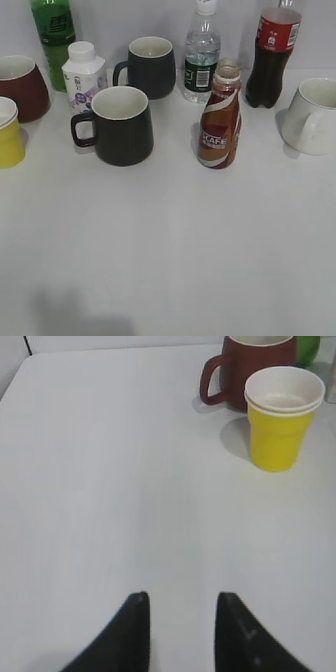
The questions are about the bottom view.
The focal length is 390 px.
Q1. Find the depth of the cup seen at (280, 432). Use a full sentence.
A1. The z-distance from the camera to the cup seen at (280, 432) is 36.7 cm.

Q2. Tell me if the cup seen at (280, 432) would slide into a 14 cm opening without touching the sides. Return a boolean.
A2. True

